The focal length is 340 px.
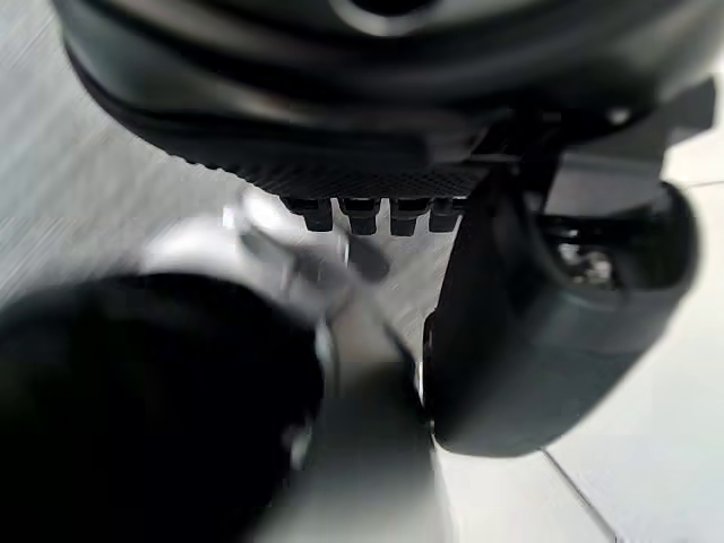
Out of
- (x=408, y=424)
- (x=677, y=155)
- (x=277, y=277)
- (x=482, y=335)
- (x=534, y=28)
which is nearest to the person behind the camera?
(x=534, y=28)

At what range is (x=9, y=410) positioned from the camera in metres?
0.079

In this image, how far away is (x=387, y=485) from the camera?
65mm

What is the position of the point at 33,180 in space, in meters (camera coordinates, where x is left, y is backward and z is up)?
(0.574, -0.552, 0.182)

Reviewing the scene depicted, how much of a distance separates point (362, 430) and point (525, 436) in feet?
0.107

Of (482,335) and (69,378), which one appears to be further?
(69,378)

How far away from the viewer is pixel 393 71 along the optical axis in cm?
4.1

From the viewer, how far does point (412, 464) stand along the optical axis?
72 mm

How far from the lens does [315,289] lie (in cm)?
15.4

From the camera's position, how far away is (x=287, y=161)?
64mm

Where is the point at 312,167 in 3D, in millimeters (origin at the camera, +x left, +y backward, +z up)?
(13, -67, 24)

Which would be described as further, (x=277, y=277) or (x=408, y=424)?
(x=277, y=277)

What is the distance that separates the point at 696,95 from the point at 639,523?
307 mm

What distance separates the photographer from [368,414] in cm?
7.8

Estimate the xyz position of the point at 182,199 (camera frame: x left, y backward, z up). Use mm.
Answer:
(328, -569, 152)

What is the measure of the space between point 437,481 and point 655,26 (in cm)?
8.3

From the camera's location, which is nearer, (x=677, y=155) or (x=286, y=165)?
(x=286, y=165)

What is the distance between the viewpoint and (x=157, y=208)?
571mm

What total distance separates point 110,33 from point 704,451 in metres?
0.367

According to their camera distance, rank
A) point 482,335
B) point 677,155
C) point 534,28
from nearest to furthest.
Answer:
point 534,28 → point 482,335 → point 677,155

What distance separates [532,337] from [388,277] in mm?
580

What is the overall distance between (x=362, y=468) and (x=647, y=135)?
0.070m

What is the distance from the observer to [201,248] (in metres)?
0.155
